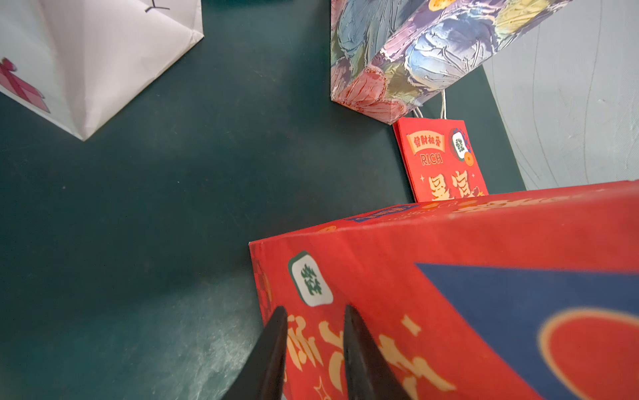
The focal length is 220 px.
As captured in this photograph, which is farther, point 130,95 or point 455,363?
point 130,95

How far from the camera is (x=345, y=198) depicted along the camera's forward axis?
0.266m

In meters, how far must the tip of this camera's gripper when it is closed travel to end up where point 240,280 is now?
0.115

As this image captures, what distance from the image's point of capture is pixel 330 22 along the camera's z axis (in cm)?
32.3

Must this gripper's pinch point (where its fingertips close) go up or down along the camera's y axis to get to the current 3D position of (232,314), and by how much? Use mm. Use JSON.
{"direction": "down", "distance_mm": 42}

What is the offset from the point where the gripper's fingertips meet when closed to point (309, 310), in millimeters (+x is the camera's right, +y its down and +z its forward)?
(-4, 8, 24)

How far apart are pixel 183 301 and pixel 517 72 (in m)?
0.830

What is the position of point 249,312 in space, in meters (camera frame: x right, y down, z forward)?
(-0.056, 0.093, 0.187)

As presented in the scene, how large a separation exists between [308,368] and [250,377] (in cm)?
8.4

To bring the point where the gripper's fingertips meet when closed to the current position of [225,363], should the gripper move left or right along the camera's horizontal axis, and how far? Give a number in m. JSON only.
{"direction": "left", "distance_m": 0.070}

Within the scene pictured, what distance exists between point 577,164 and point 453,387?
2.410 ft

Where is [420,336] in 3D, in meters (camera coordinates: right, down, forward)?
(0.032, 0.041, 0.068)

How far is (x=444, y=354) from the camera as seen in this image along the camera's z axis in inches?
2.47

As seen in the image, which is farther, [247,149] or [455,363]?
[247,149]

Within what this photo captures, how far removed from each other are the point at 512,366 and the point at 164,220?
203mm

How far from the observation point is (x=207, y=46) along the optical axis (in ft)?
0.729

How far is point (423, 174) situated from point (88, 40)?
1.193ft

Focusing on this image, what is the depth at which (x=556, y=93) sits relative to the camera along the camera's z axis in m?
0.528

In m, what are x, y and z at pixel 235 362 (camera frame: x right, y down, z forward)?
(-0.063, 0.124, 0.175)

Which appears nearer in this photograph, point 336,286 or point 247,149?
point 336,286

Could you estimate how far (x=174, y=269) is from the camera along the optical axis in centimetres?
16.9

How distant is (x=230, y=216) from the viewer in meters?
0.197

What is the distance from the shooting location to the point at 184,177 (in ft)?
0.608

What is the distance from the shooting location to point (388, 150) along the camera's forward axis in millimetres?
323

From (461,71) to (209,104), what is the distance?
26.1 cm

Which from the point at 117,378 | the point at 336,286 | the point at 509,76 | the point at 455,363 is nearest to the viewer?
the point at 455,363

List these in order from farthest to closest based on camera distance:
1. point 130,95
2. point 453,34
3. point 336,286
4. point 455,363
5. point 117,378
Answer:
point 453,34
point 130,95
point 117,378
point 336,286
point 455,363
